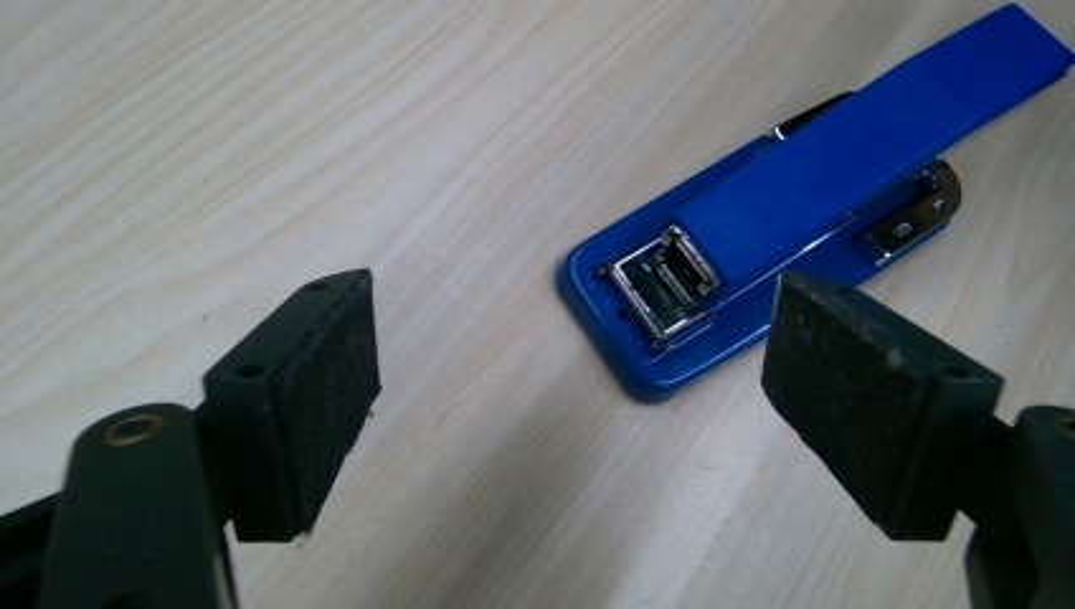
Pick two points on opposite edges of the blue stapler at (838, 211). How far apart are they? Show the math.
Physical size ≈ 5.7 cm
Edge pixels: (786, 123), (876, 273)
Apparent size = √((876 - 786)² + (273 - 123)²) = 175 px
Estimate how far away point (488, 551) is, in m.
0.131
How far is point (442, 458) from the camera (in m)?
0.138
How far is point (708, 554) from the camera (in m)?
0.137
